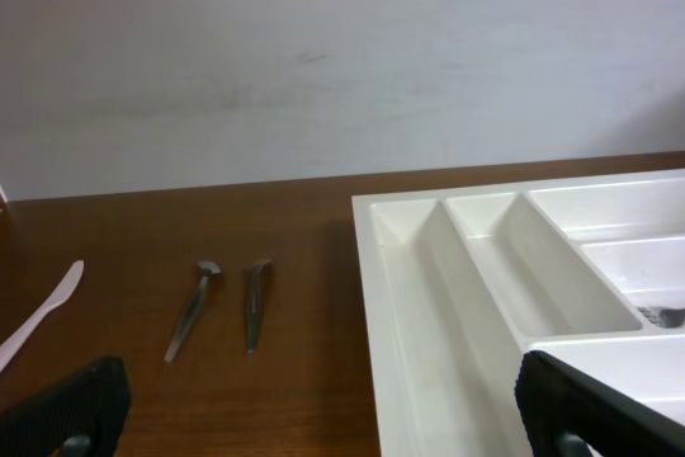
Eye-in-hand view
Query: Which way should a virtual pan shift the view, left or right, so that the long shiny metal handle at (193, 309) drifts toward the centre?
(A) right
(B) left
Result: (B) left
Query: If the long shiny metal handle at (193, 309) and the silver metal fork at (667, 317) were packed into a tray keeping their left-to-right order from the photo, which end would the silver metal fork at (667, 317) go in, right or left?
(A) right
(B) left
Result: (A) right
